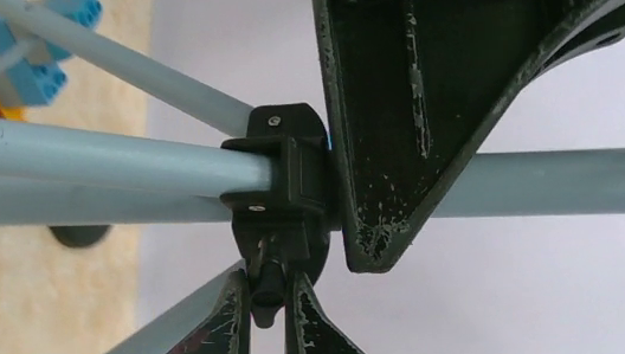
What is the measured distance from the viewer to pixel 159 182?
120 mm

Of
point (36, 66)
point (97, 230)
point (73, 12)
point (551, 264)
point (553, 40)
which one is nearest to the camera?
point (553, 40)

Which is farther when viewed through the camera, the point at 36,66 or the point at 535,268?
the point at 535,268

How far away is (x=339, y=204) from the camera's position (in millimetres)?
143

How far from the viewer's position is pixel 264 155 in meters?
0.132

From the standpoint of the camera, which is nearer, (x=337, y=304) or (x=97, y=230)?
(x=97, y=230)

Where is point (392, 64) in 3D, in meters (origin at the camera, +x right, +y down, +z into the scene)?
(0.021, -0.030, 0.140)

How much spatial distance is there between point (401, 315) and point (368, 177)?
0.487 meters

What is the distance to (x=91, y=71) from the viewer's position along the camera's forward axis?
0.532 meters

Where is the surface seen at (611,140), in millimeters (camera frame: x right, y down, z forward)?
(340, -41, 603)

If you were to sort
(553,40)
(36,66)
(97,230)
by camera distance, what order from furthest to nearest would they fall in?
(97,230) > (36,66) > (553,40)

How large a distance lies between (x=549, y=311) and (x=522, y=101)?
24.5cm

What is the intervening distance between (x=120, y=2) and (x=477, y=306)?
543mm

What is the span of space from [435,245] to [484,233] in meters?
0.058

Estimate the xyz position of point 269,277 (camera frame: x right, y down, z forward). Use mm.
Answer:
(-11, 26, 130)

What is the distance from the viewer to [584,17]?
128 millimetres

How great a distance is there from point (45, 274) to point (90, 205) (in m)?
0.345

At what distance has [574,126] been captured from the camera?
609 mm

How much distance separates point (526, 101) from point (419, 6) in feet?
1.749

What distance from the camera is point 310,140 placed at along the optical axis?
0.453 ft

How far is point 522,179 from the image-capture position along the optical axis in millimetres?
144

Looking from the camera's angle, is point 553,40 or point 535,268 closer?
point 553,40

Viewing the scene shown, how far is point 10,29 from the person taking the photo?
0.318 metres
